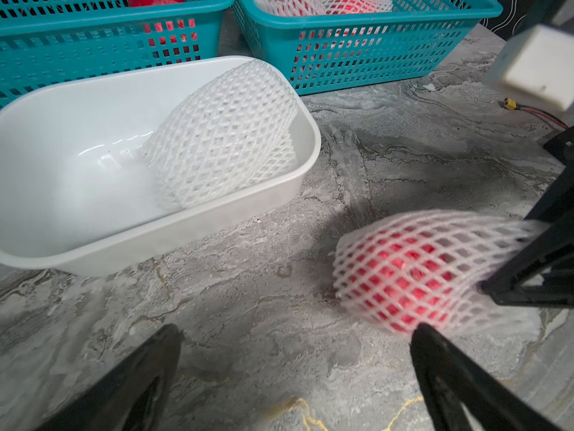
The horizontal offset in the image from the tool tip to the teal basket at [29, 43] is 9 in left.
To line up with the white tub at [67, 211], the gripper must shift left.
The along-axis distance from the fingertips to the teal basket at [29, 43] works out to 7 in.
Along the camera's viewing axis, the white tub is 9 in out.
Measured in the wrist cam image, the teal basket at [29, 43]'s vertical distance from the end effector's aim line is 4 in up.
